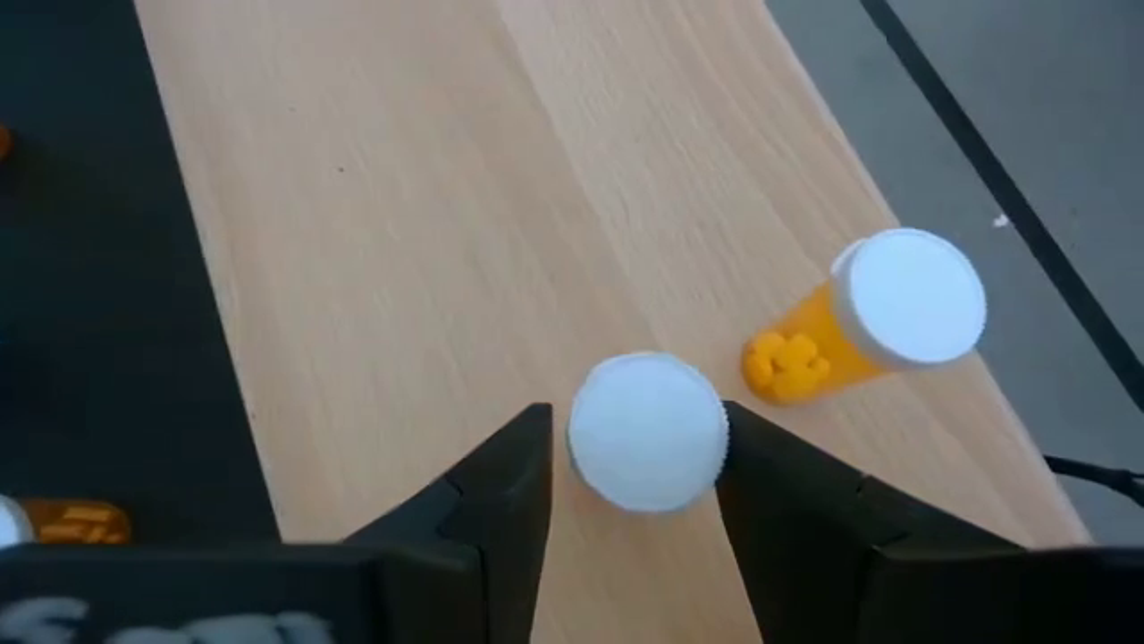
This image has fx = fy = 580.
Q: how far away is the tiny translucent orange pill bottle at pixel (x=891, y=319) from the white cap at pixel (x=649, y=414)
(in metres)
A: Estimated: 0.047 m.
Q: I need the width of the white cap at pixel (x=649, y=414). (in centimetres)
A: 2.6 cm wide.
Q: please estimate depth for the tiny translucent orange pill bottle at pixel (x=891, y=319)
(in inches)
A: 4.0 in from the camera.
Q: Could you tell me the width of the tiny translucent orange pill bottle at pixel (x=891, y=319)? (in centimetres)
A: I'd estimate 2.4 cm.
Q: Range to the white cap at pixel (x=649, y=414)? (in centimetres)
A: 9.3 cm.
